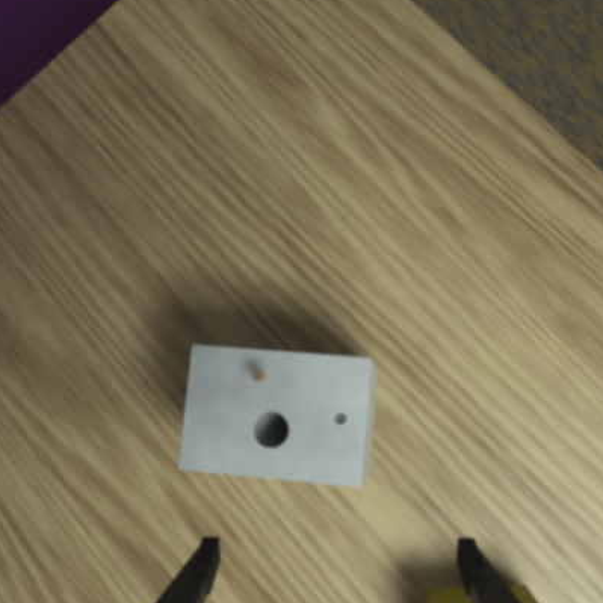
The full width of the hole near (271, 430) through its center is 0.017 meters.
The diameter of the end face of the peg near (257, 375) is 0.005 meters.
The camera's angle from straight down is 14 deg.
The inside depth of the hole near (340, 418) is 0.005 meters.
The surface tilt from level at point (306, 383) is 0 deg.
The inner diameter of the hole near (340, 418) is 0.006 meters.
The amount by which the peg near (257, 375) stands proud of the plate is 0.010 meters.
